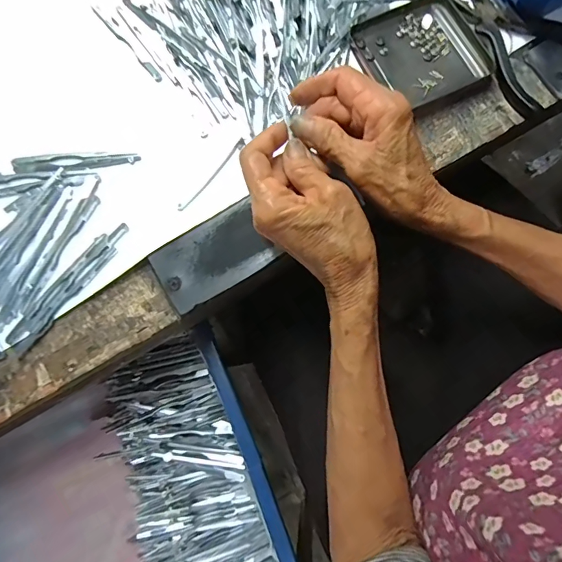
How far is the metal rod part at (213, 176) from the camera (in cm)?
34.1
